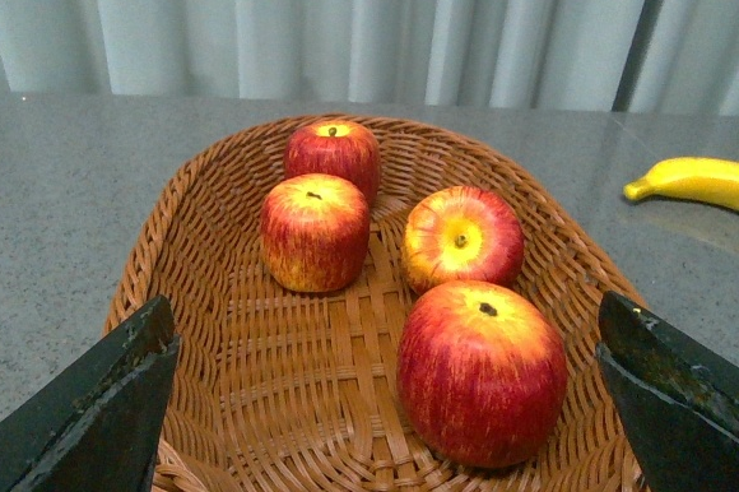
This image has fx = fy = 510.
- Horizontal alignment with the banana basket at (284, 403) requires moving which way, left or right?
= left
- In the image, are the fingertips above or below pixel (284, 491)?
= above
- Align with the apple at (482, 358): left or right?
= right
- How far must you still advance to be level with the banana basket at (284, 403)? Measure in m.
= 0.082
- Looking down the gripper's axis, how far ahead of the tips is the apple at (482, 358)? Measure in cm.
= 5.5
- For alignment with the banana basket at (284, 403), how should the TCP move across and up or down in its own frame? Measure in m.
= left by 0.031, down by 0.138
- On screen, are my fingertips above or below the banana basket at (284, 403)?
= above
